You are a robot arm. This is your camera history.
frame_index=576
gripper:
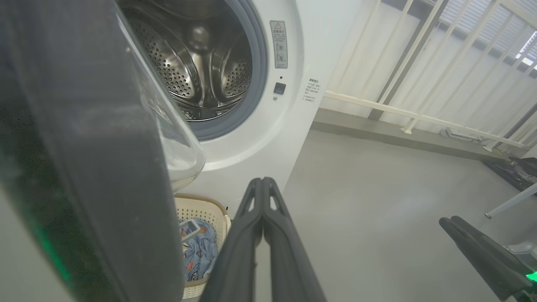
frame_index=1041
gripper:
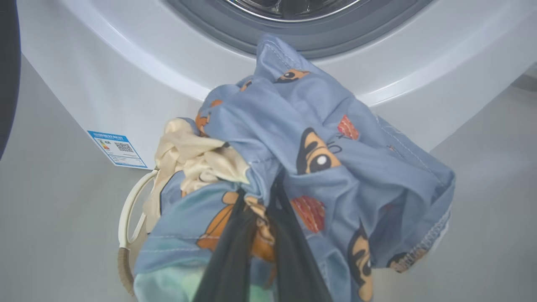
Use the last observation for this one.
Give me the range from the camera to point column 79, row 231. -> ~36 centimeters
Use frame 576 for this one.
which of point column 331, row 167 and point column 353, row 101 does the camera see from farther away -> point column 353, row 101
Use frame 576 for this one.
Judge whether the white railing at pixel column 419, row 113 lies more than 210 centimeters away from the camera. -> no
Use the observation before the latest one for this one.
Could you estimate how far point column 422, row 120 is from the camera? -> ~151 centimeters
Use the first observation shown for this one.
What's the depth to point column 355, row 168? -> ~110 centimeters
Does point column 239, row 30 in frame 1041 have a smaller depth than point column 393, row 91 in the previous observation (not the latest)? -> yes
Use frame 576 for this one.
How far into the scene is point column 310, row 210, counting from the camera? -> ~78 centimeters
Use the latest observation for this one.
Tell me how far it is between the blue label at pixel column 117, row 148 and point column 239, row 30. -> ~30 centimeters
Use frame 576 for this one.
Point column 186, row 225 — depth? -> ~55 centimeters
